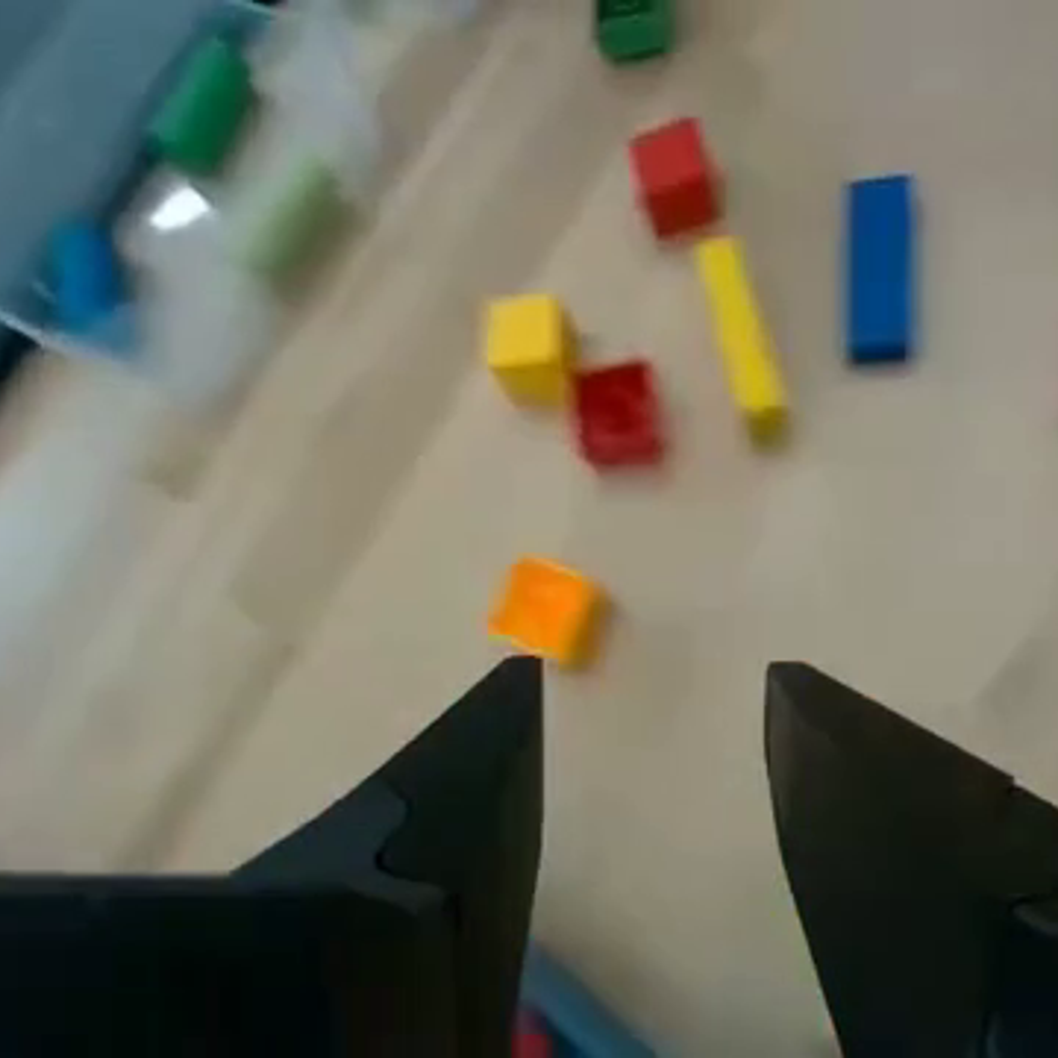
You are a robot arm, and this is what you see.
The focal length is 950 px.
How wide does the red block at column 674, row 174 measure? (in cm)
2.9 cm.
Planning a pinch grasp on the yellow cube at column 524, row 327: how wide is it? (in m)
0.033 m.
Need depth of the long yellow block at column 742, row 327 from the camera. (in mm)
347 mm.
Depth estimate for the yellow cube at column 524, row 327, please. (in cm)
36.9 cm.
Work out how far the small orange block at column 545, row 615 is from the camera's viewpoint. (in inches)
13.3 in.
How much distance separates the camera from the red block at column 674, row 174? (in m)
0.370 m.
